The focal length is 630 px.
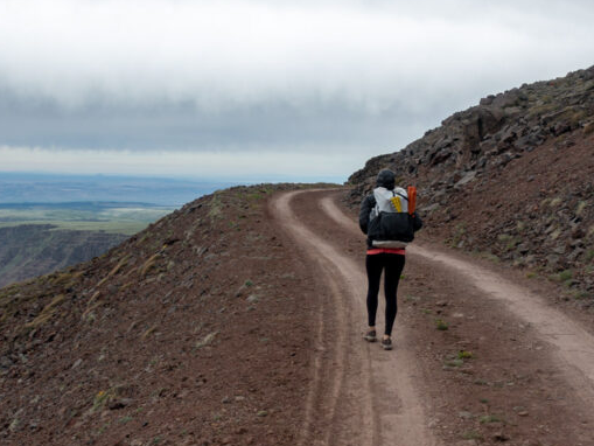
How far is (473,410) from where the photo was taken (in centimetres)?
957

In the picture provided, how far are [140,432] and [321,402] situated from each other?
3.10 m

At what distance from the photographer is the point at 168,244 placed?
3043 centimetres

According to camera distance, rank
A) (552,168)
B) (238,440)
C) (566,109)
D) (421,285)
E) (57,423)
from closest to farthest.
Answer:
1. (238,440)
2. (57,423)
3. (421,285)
4. (552,168)
5. (566,109)

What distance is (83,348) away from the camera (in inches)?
828

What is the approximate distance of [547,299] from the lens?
1782 centimetres

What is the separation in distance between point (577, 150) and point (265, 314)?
880 inches

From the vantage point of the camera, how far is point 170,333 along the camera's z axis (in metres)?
17.2

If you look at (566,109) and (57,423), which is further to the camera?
(566,109)

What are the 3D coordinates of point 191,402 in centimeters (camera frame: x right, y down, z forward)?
(-183, 311, 1061)

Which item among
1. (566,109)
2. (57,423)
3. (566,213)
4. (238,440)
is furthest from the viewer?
(566,109)

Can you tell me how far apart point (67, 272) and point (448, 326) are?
1047 inches

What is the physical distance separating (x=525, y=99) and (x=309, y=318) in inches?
1411

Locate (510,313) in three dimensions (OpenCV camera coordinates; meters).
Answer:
(5.11, 2.25, 15.99)

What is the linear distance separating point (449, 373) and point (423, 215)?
23296mm

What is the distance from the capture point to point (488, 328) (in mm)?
14389

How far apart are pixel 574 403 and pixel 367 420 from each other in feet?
10.8

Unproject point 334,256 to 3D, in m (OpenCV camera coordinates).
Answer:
(1.29, 1.26, 23.35)

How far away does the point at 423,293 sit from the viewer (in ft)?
57.7

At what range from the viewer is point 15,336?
26.2 metres

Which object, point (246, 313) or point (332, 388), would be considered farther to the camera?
point (246, 313)

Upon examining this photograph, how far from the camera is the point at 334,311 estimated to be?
15341mm

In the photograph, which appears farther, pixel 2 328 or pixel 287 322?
pixel 2 328
